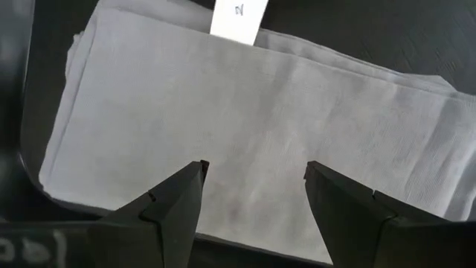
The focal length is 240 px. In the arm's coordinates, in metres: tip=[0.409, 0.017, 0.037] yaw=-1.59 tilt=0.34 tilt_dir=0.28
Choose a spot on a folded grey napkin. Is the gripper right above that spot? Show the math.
Folded grey napkin: pixel (245, 127)
Going straight down, the gripper lands at: (261, 160)
Error right in the image ≈ -0.009 m
Error up in the image ≈ 0.021 m
Image right, in the arm's axes = (cos(yaw), sin(yaw)) = (cos(-1.59), sin(-1.59)) = (-0.019, -1.000)
Image up, in the arm's axes = (-sin(yaw), cos(yaw)) = (1.000, -0.019)
Move = error right · image right + error up · image up = -0.009 · (-0.019, -1.000) + 0.021 · (1.000, -0.019) = (0.021, 0.009) m
New position = tip + move = (0.409, 0.017) + (0.021, 0.009) = (0.430, 0.026) m
Distance to move = √(0.021² + 0.009²) = 0.023 m
Lined up (within 0.02 m)? 0.023 ≥ 0.02, so no
